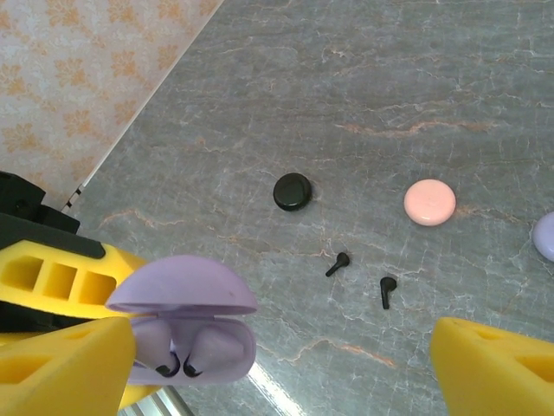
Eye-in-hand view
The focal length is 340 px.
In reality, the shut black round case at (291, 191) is 5 cm wide.
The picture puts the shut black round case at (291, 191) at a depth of 41 cm.
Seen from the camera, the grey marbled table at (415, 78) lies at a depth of 42 cm.
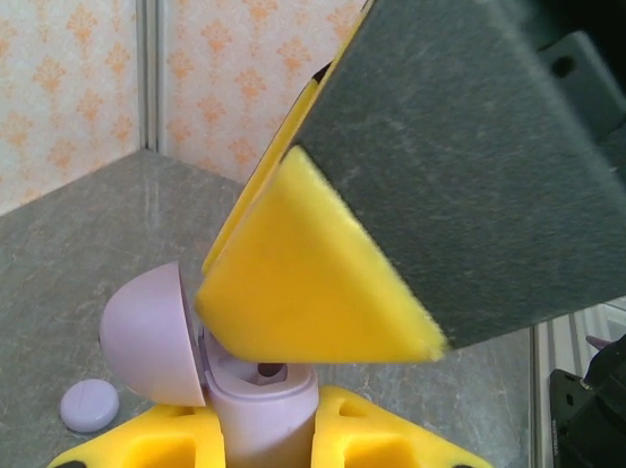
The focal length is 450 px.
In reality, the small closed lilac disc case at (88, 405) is 5 cm wide.
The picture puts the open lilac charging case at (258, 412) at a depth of 7 cm.
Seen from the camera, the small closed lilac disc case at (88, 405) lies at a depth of 39 cm.
